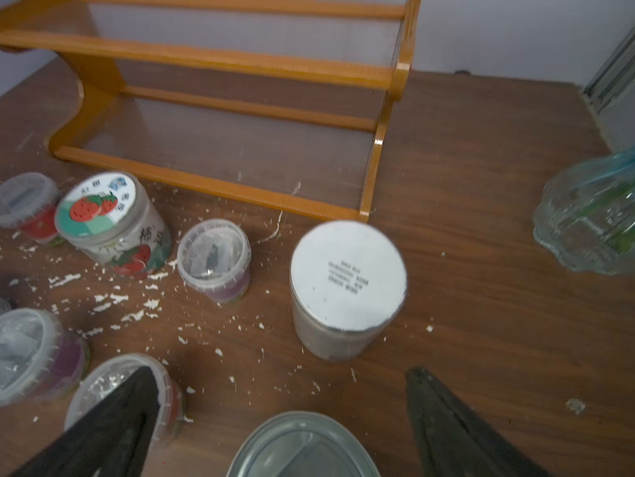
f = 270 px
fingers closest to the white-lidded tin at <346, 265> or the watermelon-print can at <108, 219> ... white-lidded tin
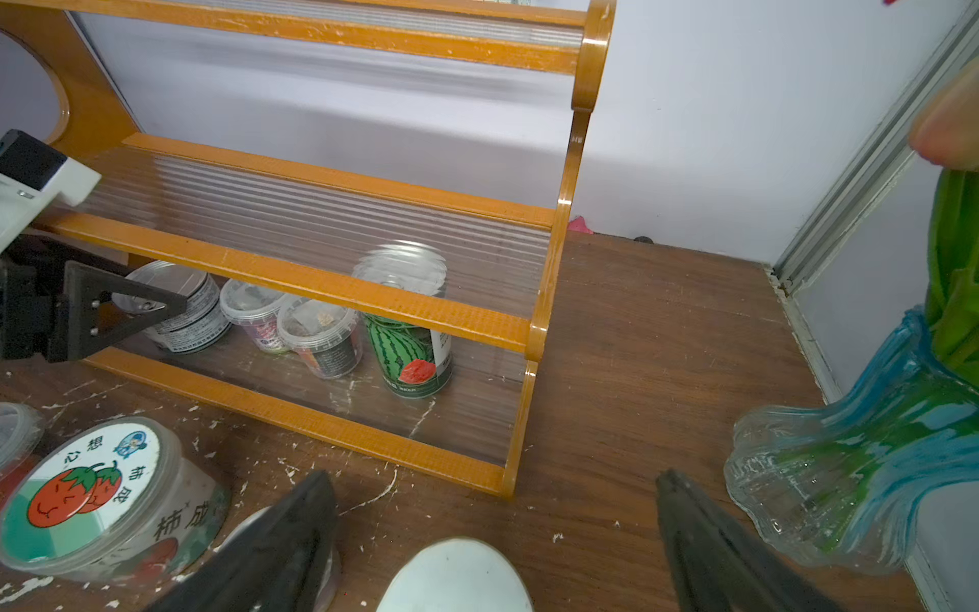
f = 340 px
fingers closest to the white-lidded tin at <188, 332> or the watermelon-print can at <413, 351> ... watermelon-print can
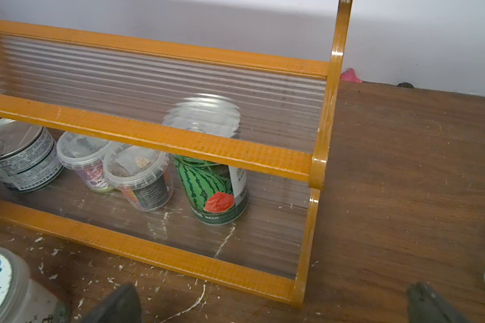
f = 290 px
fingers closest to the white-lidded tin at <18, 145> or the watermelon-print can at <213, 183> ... watermelon-print can
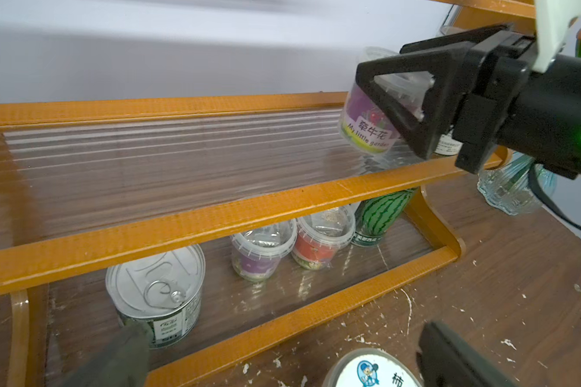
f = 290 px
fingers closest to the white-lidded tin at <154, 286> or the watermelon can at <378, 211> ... white-lidded tin
